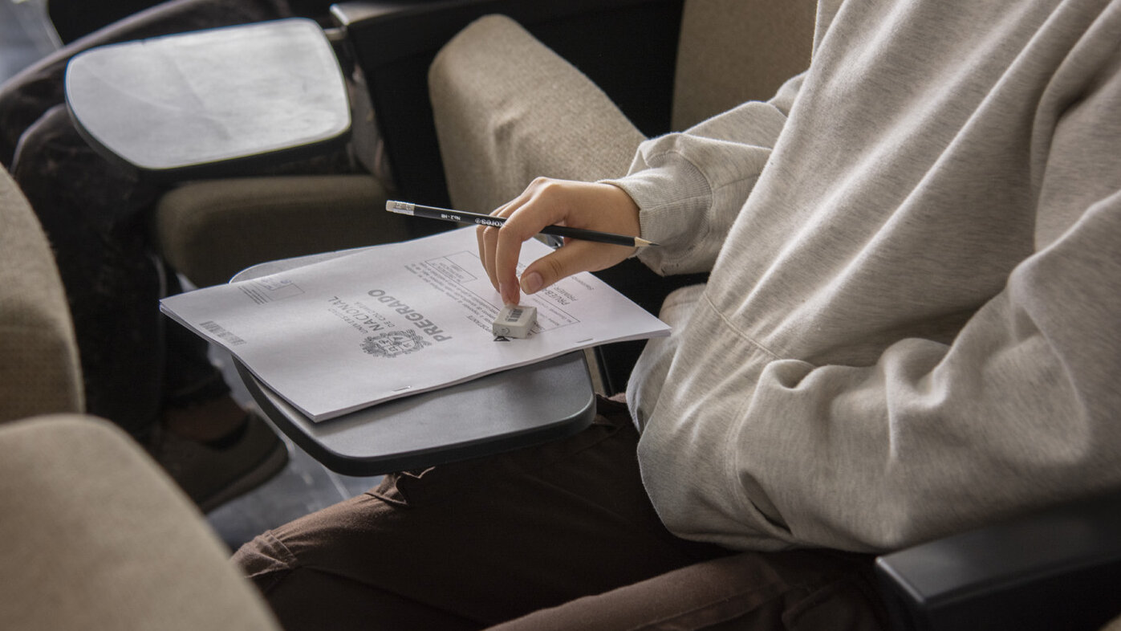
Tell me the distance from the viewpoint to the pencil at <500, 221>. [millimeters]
Roughly 895 millimeters.
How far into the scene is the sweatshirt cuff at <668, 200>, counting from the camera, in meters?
Approximately 0.956 meters.
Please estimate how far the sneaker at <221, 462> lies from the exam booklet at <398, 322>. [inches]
The distance is about 26.4 inches.
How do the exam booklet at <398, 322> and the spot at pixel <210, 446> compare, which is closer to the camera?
Closer: the exam booklet at <398, 322>
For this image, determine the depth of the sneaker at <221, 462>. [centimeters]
That's 145.8 centimeters.
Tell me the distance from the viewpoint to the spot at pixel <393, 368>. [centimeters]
81.5 centimeters from the camera.
